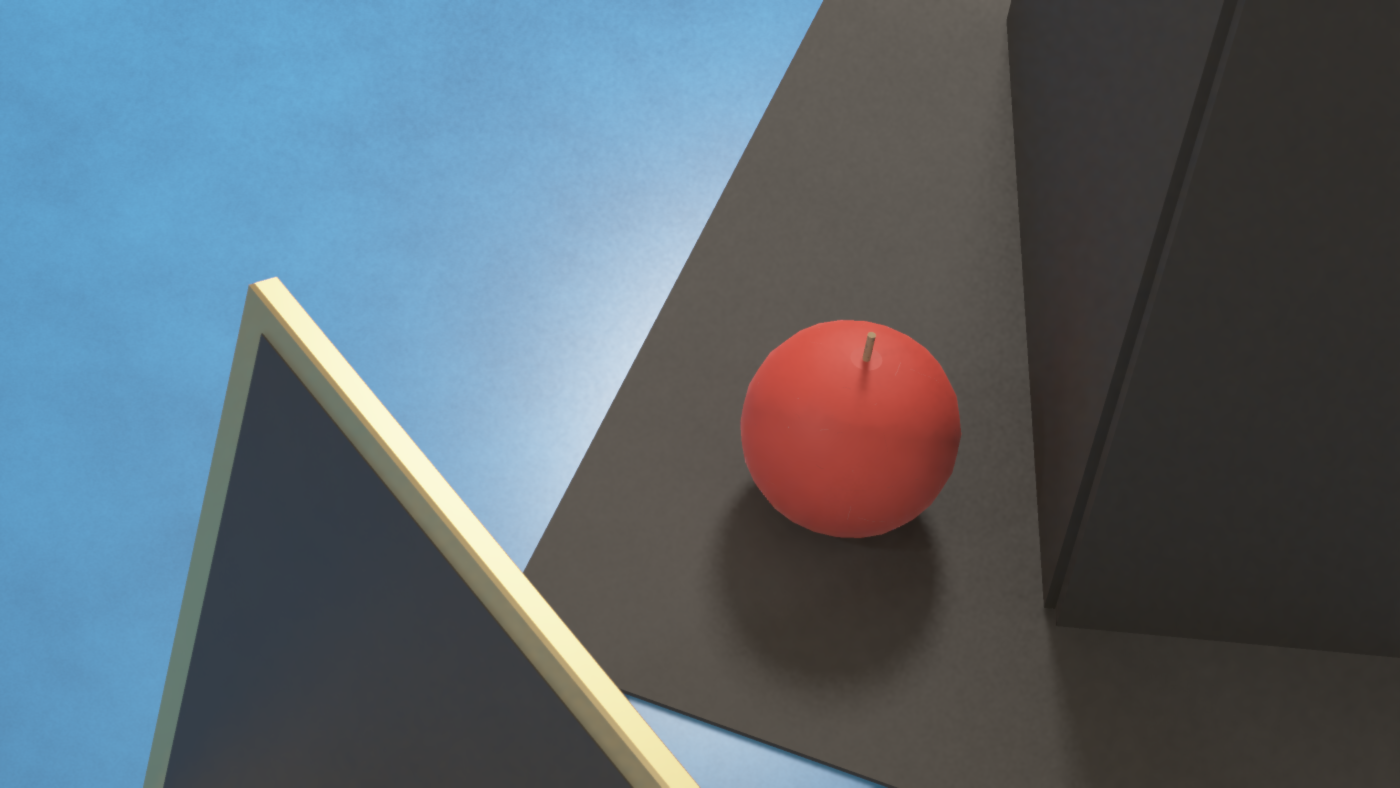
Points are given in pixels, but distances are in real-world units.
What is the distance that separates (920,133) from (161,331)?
0.274m

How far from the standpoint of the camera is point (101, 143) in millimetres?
1215

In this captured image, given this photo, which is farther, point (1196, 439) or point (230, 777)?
point (1196, 439)

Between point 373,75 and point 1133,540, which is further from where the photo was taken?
point 373,75

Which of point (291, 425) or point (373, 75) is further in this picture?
point (373, 75)

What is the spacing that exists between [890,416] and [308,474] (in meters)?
0.256

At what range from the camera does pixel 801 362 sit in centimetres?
110.4

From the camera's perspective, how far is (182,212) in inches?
47.16

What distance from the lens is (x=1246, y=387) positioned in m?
1.044

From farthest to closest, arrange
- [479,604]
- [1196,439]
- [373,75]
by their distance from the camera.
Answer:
[373,75] → [1196,439] → [479,604]

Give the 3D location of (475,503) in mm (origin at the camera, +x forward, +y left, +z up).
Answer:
(1128, 68, -33)

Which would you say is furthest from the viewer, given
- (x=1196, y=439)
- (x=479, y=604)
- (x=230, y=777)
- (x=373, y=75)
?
(x=373, y=75)

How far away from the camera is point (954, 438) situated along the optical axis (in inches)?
43.74

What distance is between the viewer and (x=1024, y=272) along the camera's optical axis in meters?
1.221

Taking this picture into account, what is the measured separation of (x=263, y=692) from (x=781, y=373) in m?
0.233

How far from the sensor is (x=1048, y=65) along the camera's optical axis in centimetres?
121.3

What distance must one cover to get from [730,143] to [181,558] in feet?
0.857

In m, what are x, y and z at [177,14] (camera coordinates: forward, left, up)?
(1.263, 0.178, 0.129)

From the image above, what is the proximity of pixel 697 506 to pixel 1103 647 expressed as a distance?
130 mm

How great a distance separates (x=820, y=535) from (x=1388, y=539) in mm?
171

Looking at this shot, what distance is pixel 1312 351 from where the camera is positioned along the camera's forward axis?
40.69 inches

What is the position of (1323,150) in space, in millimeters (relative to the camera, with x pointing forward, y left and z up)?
(979, -164, 64)

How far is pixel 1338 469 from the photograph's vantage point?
1068 millimetres
